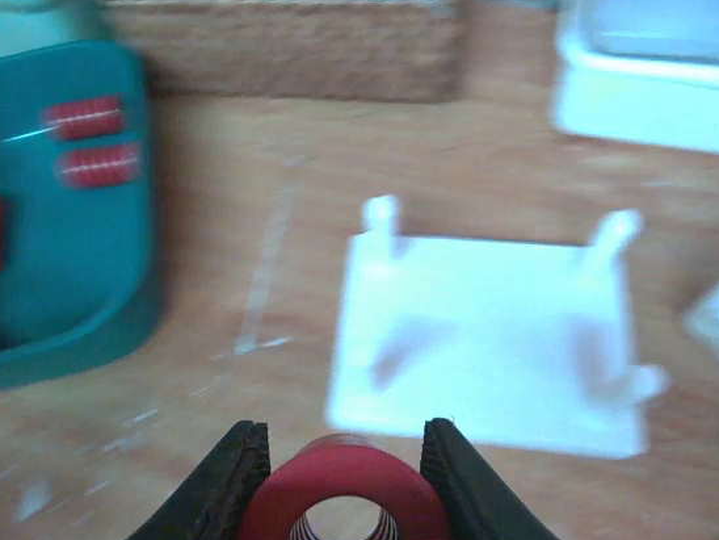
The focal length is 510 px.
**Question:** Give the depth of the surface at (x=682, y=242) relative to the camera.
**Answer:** Approximately 33.0 cm

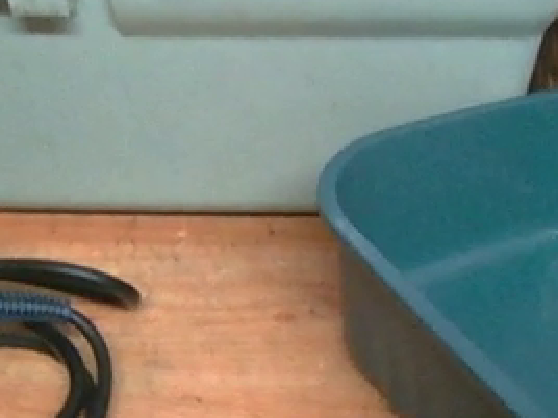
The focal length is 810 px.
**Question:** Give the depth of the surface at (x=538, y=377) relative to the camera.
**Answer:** Approximately 26.9 cm

